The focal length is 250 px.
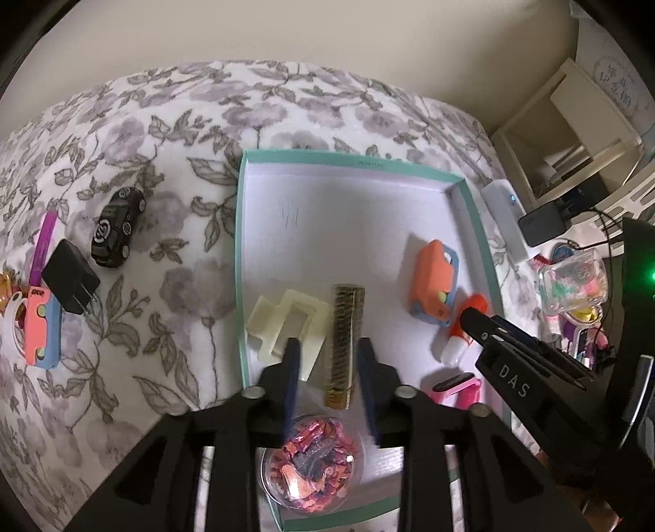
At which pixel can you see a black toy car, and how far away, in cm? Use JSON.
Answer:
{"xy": [117, 227], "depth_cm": 14.0}

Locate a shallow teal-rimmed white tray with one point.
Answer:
(242, 229)

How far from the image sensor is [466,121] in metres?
0.333

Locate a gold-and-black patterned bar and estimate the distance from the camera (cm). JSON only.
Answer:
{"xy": [344, 348], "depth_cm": 13.3}

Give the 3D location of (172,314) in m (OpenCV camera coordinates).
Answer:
(-0.111, 0.024, 0.157)

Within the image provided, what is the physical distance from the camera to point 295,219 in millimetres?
196

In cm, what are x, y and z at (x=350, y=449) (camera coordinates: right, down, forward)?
(1.5, 10.7, 13.3)

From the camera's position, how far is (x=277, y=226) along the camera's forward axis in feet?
0.628

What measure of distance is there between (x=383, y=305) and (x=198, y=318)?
0.141 meters

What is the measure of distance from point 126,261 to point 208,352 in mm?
102

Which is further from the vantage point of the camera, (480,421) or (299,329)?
(299,329)

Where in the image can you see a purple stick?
(45, 246)

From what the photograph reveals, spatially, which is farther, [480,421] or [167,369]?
[167,369]

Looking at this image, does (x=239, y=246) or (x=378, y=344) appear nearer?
(x=239, y=246)

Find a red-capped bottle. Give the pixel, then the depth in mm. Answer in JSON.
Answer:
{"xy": [456, 348], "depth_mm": 185}

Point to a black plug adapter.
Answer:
(70, 276)

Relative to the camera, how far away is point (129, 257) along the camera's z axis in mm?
156

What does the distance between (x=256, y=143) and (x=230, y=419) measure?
231mm

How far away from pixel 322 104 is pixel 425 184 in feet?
0.511

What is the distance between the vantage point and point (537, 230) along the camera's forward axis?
21.9cm

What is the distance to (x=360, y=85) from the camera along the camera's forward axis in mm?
281

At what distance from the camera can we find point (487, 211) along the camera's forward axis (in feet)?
0.892

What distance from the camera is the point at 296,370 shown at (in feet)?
0.319
